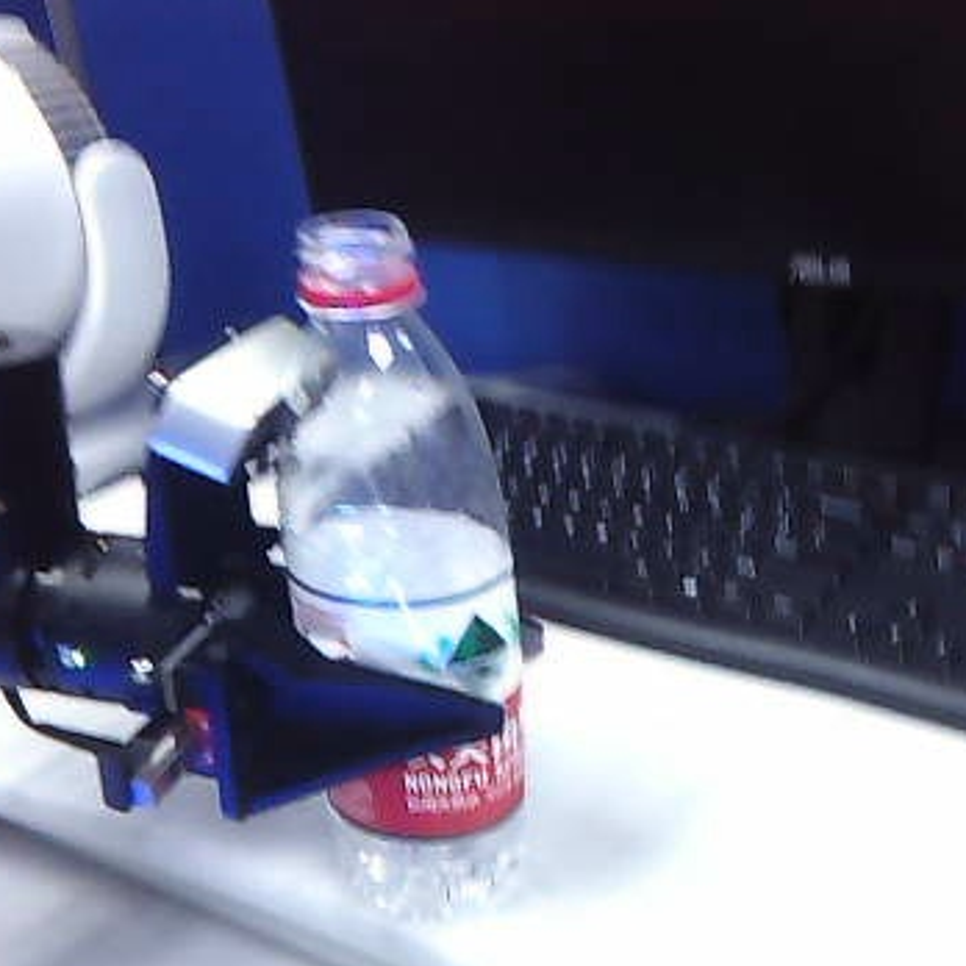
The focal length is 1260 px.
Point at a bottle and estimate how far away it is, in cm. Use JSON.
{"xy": [398, 553], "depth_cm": 35.3}
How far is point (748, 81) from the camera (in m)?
0.54
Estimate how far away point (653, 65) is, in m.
0.56
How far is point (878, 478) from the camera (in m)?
0.61
